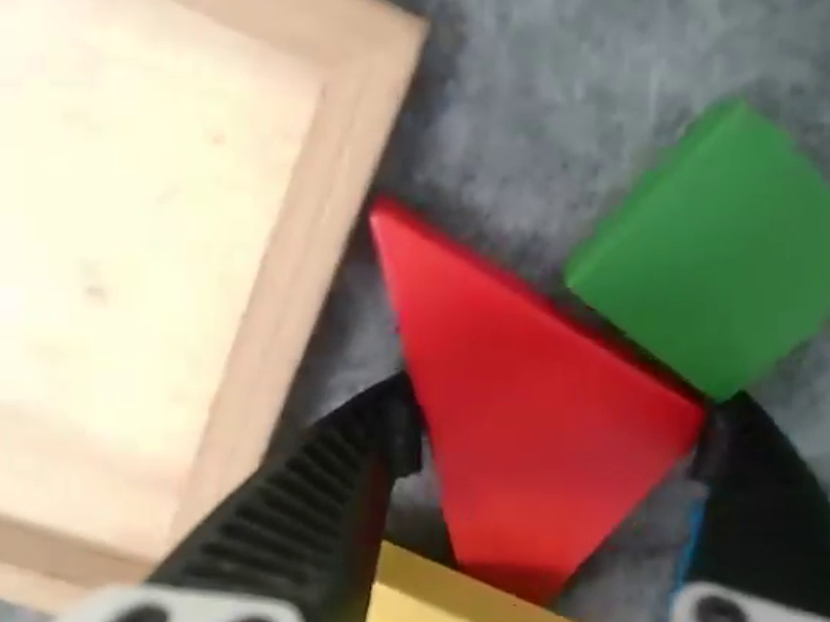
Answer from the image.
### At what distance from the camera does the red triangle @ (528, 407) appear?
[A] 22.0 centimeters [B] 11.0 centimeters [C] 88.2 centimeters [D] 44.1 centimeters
B

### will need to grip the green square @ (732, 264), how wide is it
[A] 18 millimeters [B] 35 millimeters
B

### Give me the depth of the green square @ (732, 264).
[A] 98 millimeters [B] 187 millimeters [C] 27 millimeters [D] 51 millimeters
A

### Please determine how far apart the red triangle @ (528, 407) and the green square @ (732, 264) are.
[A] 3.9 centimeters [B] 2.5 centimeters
A

